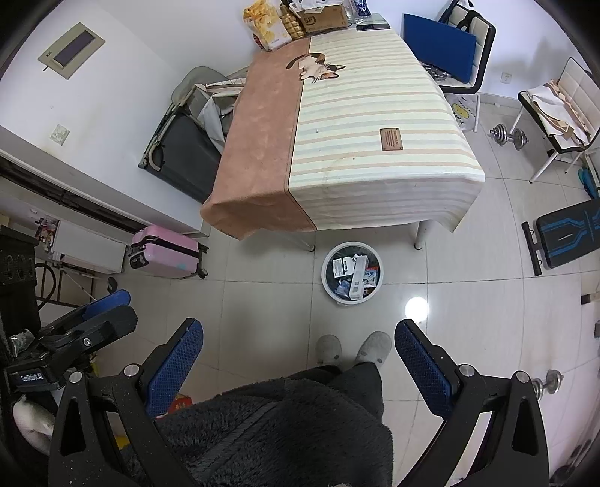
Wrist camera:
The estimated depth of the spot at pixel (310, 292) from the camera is 47.3 inches.
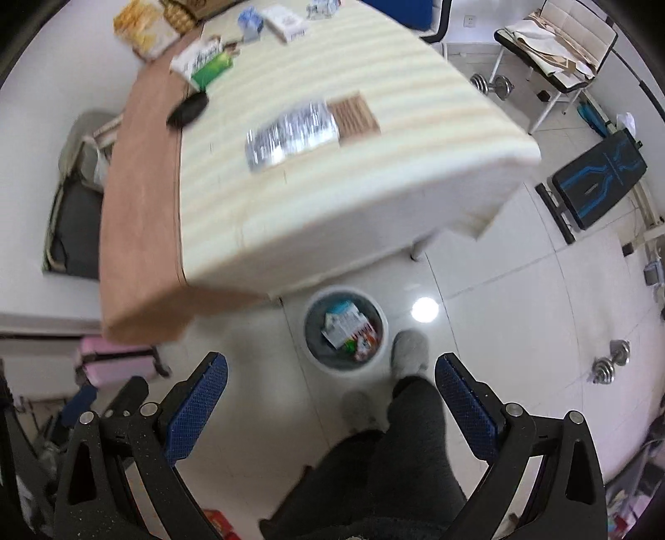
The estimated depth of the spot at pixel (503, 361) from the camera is 31.3 inches.
